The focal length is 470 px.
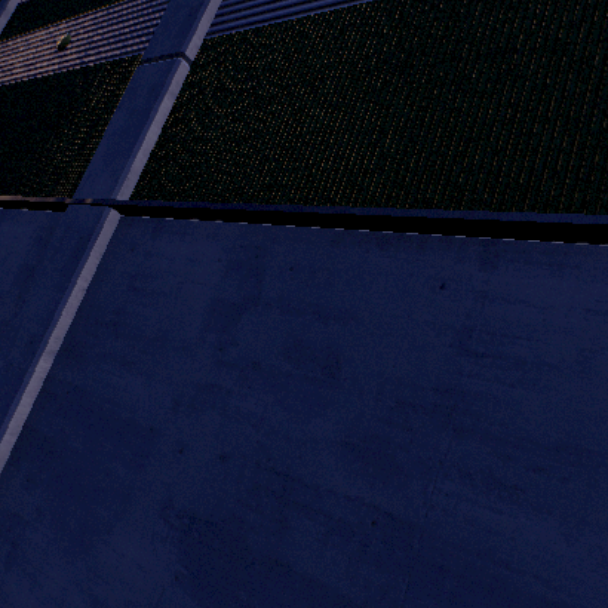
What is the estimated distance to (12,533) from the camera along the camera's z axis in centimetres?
508

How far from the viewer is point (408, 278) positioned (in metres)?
4.06

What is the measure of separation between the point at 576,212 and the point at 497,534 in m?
2.40

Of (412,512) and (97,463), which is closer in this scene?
(412,512)

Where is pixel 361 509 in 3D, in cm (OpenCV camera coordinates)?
(43, 154, 346)

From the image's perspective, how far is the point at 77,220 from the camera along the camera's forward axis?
6.57 meters

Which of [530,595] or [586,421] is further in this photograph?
[586,421]

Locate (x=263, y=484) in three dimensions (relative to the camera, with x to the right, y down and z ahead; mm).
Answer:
(-340, 1525, 3915)

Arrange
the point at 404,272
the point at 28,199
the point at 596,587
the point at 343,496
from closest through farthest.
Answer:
the point at 596,587 → the point at 343,496 → the point at 404,272 → the point at 28,199

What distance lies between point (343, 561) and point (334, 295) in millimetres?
2179

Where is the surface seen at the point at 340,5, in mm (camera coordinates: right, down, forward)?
(450, -3641, 6027)

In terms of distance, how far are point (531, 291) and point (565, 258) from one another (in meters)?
0.34

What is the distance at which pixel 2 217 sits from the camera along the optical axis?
820cm

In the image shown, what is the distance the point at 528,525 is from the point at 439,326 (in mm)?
1511

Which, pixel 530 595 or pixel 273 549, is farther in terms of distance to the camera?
pixel 273 549

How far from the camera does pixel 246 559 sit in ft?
12.2

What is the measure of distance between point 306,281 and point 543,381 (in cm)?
223

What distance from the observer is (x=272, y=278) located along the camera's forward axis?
4.78 m

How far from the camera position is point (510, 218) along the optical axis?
356 cm

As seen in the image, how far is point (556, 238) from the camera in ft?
11.7

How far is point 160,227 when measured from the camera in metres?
5.98

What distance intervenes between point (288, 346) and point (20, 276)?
5.02 metres

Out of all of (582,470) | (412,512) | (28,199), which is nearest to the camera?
(582,470)
